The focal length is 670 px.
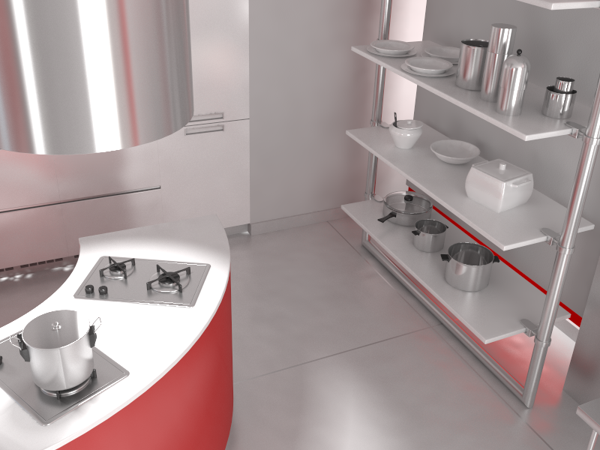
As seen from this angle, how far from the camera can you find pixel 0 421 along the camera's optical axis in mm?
1968

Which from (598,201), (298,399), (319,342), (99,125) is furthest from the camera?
(319,342)

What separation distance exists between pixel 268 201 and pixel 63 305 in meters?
2.32

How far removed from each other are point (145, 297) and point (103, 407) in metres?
0.56

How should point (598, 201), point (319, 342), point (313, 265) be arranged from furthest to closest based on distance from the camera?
point (313, 265), point (319, 342), point (598, 201)

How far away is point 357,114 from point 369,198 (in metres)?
0.64

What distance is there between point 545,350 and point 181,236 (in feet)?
5.79

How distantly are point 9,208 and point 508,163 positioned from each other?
2.80 meters

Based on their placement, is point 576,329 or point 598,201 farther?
point 576,329

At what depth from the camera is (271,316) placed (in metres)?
3.89

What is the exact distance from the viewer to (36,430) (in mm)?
1938

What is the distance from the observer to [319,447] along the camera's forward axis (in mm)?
3041

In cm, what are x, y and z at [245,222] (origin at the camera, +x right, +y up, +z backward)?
(-38, 2, -465)

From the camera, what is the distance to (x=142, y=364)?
2.19 metres

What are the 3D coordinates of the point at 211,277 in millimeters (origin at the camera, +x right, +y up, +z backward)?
(-346, -208, -2643)

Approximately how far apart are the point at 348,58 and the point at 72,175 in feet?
6.23

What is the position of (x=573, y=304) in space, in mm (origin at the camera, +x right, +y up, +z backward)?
(1381, -404, -3316)

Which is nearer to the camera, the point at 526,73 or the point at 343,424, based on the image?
the point at 526,73

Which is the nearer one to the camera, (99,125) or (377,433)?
(99,125)

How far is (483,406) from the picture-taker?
129 inches

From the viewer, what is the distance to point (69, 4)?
5.13 ft

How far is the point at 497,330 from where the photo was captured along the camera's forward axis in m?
3.15

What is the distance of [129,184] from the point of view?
4.17 meters
